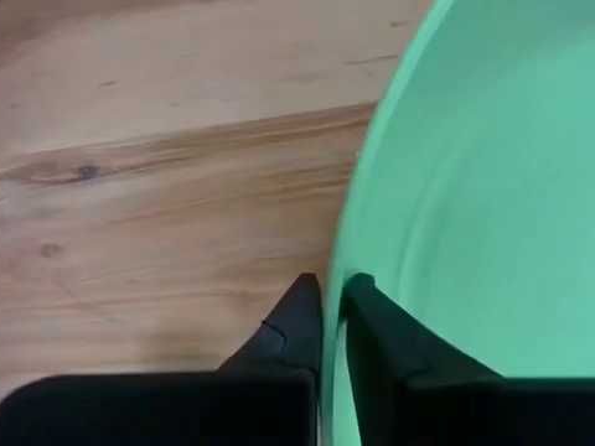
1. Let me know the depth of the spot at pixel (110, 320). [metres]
0.138 m.
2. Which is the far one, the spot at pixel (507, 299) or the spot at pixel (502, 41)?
The spot at pixel (507, 299).
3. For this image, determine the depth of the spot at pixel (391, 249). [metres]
0.118 m.
